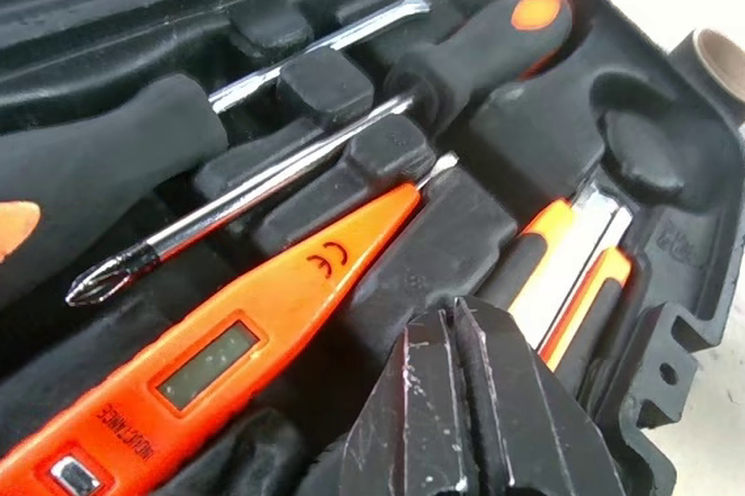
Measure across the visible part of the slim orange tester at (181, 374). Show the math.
True size: about 1.7 cm
Endpoints: (154, 343), (224, 423)
Size in the image = sqrt((224 - 154)^2 + (423 - 343)^2) = 106 px
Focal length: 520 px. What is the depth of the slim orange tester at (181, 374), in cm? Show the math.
Depth = focal length * true size / size in the image = 520 * 1.7 / 106 = 8.3 cm
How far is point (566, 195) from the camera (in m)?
0.13
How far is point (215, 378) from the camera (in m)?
0.08
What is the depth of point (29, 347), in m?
0.08
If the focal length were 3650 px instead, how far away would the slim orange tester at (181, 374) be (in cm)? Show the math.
Depth = focal length * true size / size in the image = 3650 * 1.7 / 106 = 58.5 cm
